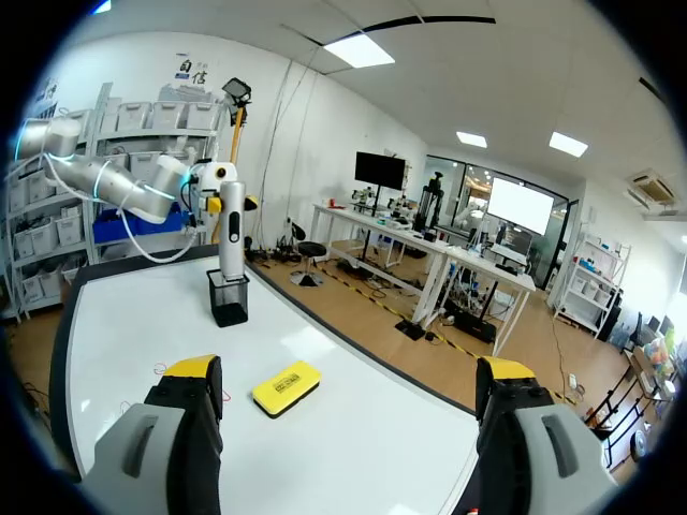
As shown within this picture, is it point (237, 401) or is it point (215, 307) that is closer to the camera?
point (237, 401)

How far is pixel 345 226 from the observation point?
12.602 ft

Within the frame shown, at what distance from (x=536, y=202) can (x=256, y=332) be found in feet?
7.048

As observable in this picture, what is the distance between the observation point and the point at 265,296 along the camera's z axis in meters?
0.544

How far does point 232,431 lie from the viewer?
0.209 metres

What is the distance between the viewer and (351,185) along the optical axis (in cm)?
369.2

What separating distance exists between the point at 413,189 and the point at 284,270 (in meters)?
4.285

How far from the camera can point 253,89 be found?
5.995 feet

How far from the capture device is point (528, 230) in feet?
5.077

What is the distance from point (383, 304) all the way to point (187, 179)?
6.741 ft

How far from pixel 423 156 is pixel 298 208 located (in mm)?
4077

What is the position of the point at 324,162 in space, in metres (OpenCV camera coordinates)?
(-0.358, -1.466, 3.076)

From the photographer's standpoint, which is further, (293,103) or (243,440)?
(293,103)

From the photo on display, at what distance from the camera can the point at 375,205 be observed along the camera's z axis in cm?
272.4

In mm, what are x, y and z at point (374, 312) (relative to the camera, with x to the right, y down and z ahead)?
(231, 466, 2066)

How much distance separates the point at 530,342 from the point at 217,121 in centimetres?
387.5

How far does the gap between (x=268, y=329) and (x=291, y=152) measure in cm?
273.2

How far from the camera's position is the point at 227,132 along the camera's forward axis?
1.874 m

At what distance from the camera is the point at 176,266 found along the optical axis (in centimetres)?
55.7

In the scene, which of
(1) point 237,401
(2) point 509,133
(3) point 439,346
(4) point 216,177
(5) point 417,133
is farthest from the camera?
(5) point 417,133

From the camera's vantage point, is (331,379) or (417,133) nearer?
(331,379)

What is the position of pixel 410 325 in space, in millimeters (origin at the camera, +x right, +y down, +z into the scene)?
(547, 561, 1915)

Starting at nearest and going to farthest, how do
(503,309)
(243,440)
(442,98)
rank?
1. (243,440)
2. (503,309)
3. (442,98)
